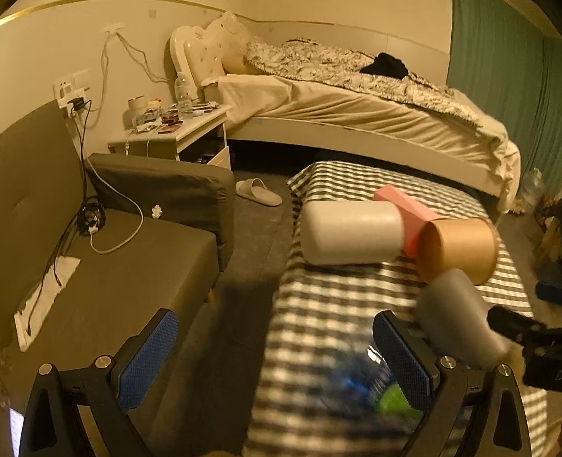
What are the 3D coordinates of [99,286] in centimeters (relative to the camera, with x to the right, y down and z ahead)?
(-43.7, 13.1, 43.9)

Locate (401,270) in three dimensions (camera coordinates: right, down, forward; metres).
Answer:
(0.146, 0.049, 0.260)

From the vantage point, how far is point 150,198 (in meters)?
0.620

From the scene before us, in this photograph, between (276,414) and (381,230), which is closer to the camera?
(276,414)

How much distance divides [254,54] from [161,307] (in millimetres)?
1477

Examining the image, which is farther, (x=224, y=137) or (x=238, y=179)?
(x=238, y=179)

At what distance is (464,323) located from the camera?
0.474 feet

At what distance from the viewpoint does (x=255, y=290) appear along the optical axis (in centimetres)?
83.6

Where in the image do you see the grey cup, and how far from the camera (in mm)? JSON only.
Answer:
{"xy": [458, 320], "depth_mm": 150}

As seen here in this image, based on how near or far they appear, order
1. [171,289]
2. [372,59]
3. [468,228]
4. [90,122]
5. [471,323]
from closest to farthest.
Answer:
[471,323] < [468,228] < [171,289] < [90,122] < [372,59]

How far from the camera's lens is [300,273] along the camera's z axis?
253 millimetres

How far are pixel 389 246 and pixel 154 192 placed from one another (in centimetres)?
61.8

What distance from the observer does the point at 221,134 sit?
1.133 m

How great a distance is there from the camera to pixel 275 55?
1192mm

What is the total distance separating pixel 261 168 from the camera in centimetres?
148.5

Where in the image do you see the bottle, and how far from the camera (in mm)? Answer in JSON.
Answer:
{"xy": [365, 382], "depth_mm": 165}

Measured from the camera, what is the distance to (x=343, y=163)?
46.3 cm

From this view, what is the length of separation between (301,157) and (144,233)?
1.088m

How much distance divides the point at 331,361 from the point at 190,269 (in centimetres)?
42.1
